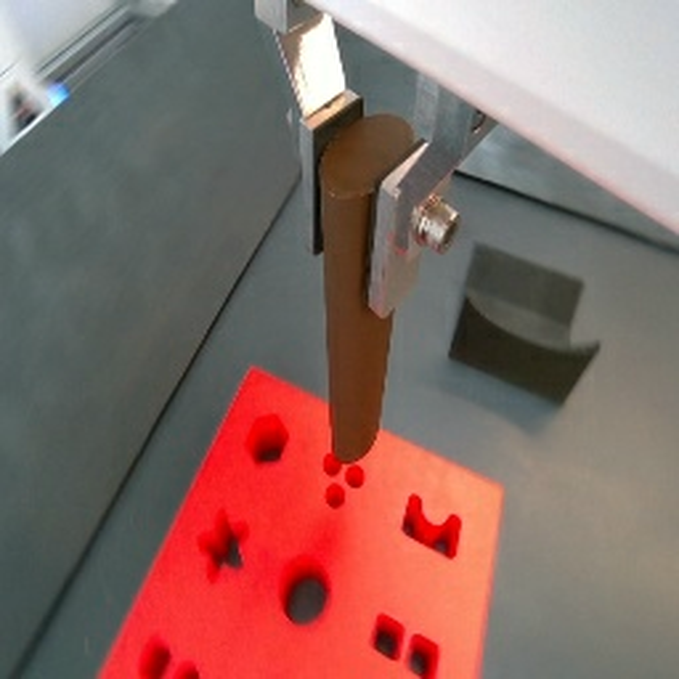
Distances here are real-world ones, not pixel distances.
straight-line distance the point at (x=245, y=425) to the point at (x=250, y=499) = 50 millimeters
the point at (x=30, y=224) camera distance = 346 millimeters
the point at (x=423, y=213) z-depth = 105 millimeters
viewer distance to the point at (x=311, y=494) = 328 millimeters
